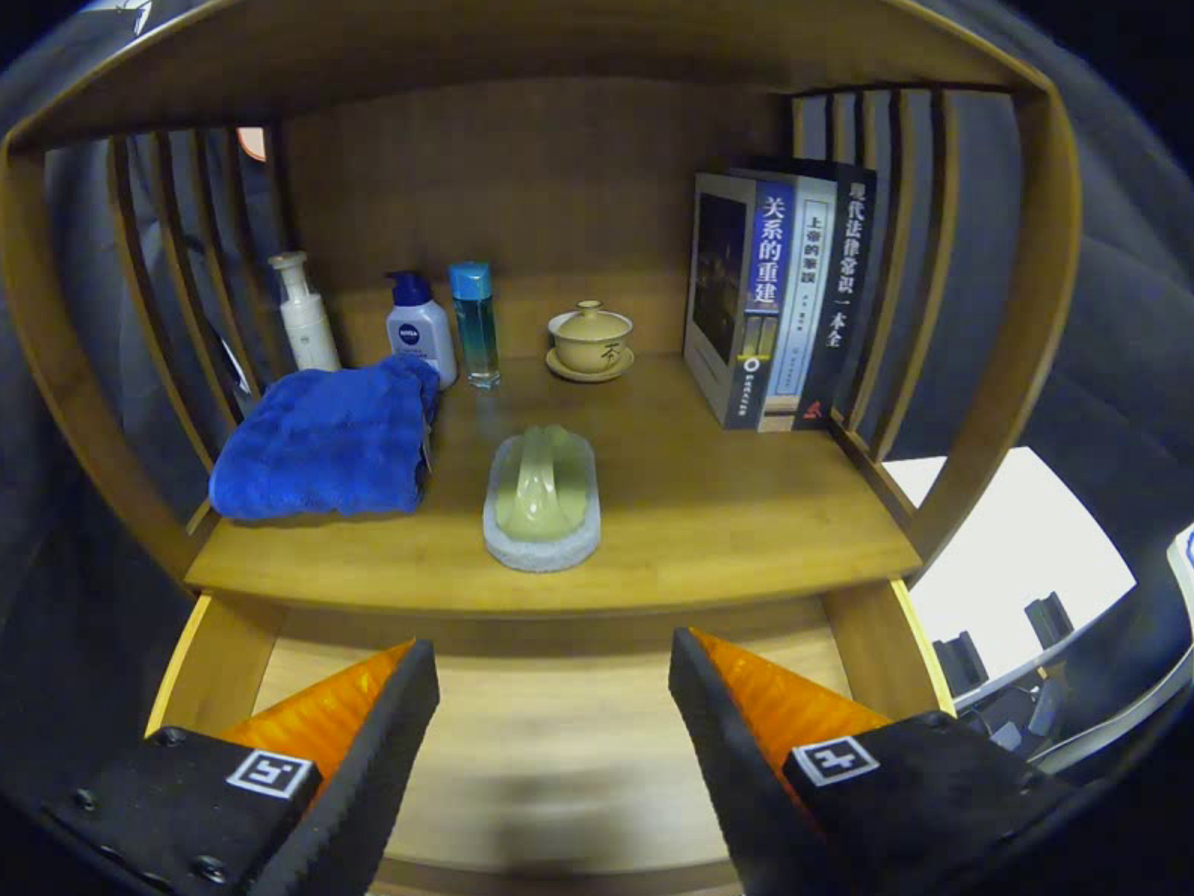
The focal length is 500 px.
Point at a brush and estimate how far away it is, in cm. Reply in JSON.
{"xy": [541, 499], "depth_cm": 27.1}
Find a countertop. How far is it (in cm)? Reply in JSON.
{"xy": [718, 525], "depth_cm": 30.4}
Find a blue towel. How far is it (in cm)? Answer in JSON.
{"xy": [330, 441], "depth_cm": 30.9}
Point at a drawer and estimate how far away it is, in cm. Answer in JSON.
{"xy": [537, 736], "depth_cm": 29.4}
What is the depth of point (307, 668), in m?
0.333
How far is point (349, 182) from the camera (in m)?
0.382
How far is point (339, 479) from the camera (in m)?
0.292
